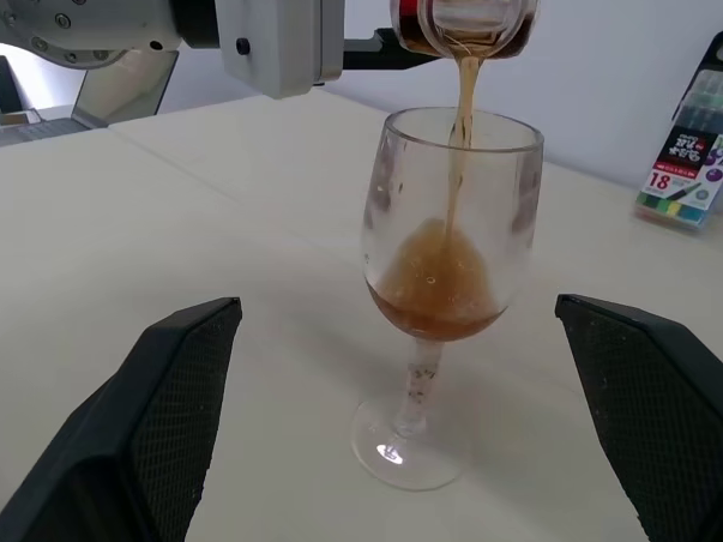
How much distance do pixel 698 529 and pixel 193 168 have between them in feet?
1.87

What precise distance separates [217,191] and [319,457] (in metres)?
0.34

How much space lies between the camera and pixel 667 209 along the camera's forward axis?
50.7 centimetres

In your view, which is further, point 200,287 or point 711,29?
point 711,29

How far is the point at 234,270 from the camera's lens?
1.231 feet

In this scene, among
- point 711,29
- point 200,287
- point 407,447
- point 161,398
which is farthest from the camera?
point 711,29

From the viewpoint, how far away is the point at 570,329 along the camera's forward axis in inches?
3.96

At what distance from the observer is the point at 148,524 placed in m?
0.06

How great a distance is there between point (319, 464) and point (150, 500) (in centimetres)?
19.1

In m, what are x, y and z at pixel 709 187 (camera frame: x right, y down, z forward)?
(0.358, -0.086, 0.487)

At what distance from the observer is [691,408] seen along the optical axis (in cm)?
6.5

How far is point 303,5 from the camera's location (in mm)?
143

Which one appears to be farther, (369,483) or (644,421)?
(369,483)

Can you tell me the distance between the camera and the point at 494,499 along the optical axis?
0.23 m

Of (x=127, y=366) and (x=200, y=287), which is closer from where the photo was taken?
(x=127, y=366)

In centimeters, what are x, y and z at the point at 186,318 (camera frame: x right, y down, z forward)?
(-3.1, 0.8, 8.2)

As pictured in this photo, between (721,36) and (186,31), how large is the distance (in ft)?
1.85

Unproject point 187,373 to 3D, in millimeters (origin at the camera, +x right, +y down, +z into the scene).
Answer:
(-27, 16, 72)

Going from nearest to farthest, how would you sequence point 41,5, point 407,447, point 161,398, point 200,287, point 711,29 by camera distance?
point 161,398 < point 41,5 < point 407,447 < point 200,287 < point 711,29

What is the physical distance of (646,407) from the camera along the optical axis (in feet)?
0.24

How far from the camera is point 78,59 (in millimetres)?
198

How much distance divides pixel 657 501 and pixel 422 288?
0.364 ft

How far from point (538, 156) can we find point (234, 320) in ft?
0.39
